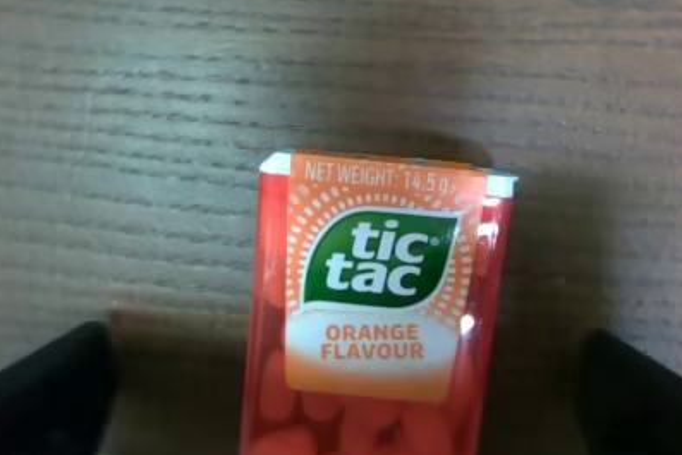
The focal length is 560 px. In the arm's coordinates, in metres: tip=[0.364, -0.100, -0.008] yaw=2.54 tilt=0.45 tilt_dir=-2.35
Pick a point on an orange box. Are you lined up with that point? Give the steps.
Orange box: pixel (380, 311)
Spot straight below the gripper: (334, 363)
Error right in the image ≈ 0.006 m
Error up in the image ≈ 0.014 m
Image right, in the arm's axes = (cos(yaw), sin(yaw)) = (cos(2.54), sin(2.54)) = (-0.824, 0.566)
Image up, in the arm's axes = (-sin(yaw), cos(yaw)) = (-0.566, -0.824)
Move = error right × image right + error up × image up = 0.006 × (-0.824, 0.566) + 0.014 × (-0.566, -0.824) = (-0.013, -0.008) m
Goal = tip + move = (0.364, -0.100) + (-0.013, -0.008) = (0.351, -0.108) m
Distance to move = √((-0.013)² + (-0.008)²) = 0.015 m
Lined up (within 0.02 m)? 0.015 < 0.02, so yes
